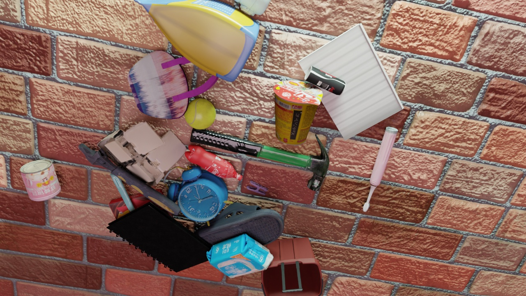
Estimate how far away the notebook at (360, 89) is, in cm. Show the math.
Edge pixels: (328, 41), (373, 125)
Physical span: about 20.0 cm
Span in the image = sqrt((373 - 328)^2 + (125 - 41)^2) = 95 px
Focal length: about 380 px
Depth = focal length * physical span / span in the image = 380 * 20.0 / 95 = 80.0 cm
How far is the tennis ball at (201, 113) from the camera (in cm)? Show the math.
Edge pixels: (184, 113), (216, 113)
Physical span: about 6.6 cm
Span in the image = 216 - 184 = 32 px
Depth = focal length * physical span / span in the image = 380 * 6.6 / 32 = 78.4 cm
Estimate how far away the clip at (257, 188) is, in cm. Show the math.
Edge pixels: (246, 185), (265, 194)
Physical span: about 5.1 cm
Span in the image = sqrt((265 - 246)^2 + (194 - 185)^2) = 21 px
Depth = focal length * physical span / span in the image = 380 * 5.1 / 21 = 92.3 cm
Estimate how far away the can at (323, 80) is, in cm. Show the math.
Edge pixels: (309, 73), (343, 89)
Physical span: about 7.8 cm
Span in the image = sqrt((343 - 309)^2 + (89 - 73)^2) = 38 px
Depth = focal length * physical span / span in the image = 380 * 7.8 / 38 = 78.0 cm
